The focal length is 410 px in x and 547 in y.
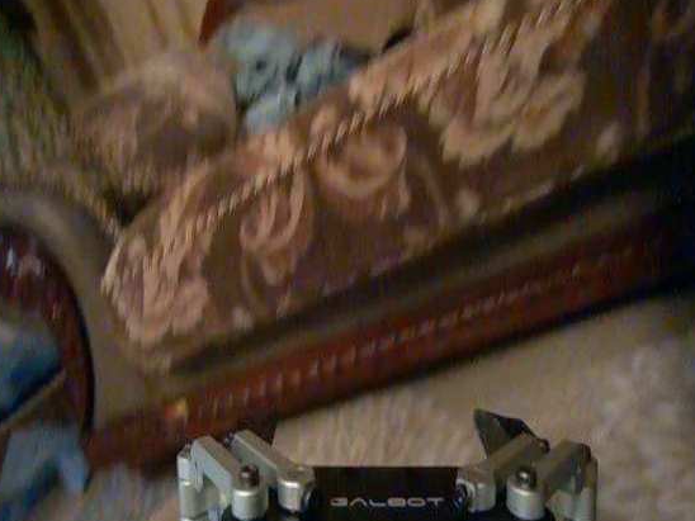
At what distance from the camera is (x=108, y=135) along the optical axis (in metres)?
0.830

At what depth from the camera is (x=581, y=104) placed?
537mm

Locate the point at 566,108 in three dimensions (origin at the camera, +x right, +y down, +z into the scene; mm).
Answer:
(287, -149, 541)

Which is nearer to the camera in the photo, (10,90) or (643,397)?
(643,397)

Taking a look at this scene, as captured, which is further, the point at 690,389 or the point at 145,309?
the point at 145,309

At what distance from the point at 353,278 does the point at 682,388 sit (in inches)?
19.92

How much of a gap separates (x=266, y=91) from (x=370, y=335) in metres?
0.722

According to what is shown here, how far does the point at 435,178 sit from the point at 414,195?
0.117 feet

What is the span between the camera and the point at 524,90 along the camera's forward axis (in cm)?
54.9

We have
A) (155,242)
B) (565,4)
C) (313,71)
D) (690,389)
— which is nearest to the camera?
(565,4)

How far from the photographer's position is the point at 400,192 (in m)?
0.605

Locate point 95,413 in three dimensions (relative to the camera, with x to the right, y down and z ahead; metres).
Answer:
(-0.580, 0.265, 0.936)

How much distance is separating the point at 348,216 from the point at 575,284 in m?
0.397

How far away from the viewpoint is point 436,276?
732 mm

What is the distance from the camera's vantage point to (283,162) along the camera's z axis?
0.644 m

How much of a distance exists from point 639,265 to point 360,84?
50.3 centimetres

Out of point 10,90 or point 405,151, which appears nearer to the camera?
point 405,151

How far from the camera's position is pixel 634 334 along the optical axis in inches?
27.95

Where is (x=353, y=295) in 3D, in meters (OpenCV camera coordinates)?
(0.010, 0.050, 0.765)

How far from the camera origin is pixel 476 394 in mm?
769

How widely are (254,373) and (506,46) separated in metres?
0.635

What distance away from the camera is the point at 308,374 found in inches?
32.29

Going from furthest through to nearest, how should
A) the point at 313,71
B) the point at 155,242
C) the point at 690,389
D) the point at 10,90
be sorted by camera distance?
1. the point at 10,90
2. the point at 313,71
3. the point at 155,242
4. the point at 690,389
